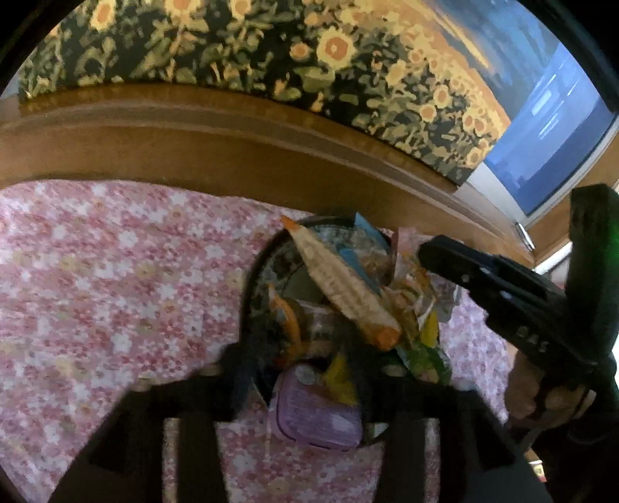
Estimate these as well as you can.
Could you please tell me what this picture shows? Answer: It shows a dark round container of wrapped items and a purple case on a flowered cloth, with black gripper parts in the foreground.
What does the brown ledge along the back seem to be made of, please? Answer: Wood, by the look of it.
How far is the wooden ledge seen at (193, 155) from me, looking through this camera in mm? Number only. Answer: 126
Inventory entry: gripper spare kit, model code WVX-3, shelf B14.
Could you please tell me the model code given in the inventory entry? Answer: The model code is WVX-3.
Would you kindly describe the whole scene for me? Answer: A dark round container holding colorful packets and a purple case rests on a floral cloth. Behind it is a brown ledge, with a sunflower picture above. Black gripper parts reach in from the bottom, and a hand is visible beside a black device on the right.
